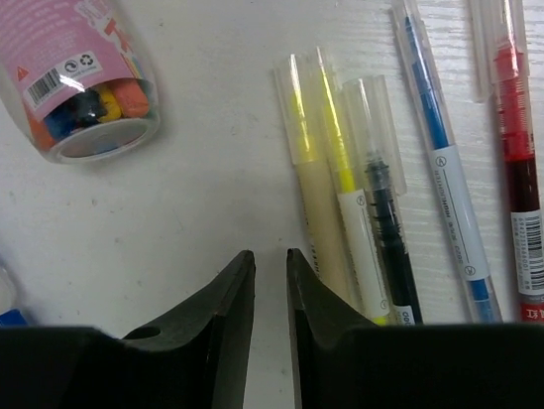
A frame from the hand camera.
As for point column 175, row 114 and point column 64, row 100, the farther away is point column 175, row 114.
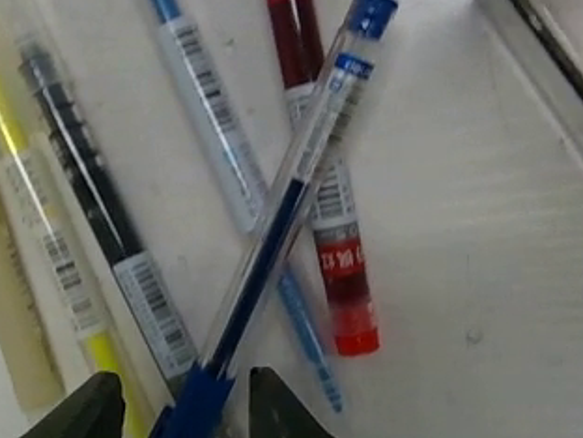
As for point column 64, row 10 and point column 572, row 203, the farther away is point column 64, row 10.
